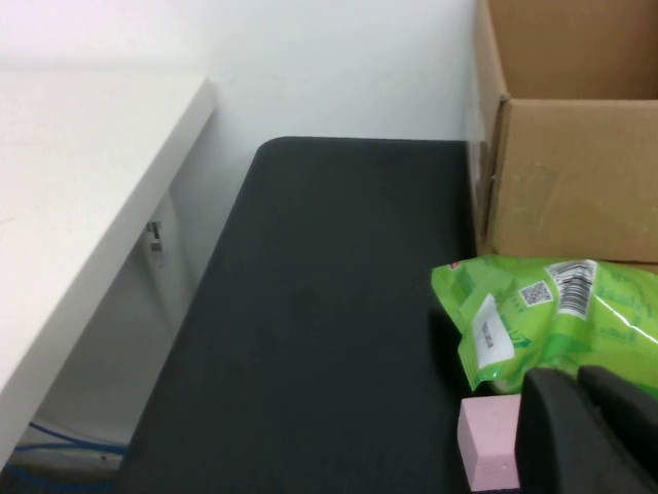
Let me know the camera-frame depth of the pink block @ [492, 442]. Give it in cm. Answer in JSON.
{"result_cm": 28.6}

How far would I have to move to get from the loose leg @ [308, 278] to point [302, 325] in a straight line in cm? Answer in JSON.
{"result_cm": null}

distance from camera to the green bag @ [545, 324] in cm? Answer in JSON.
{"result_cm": 30.1}

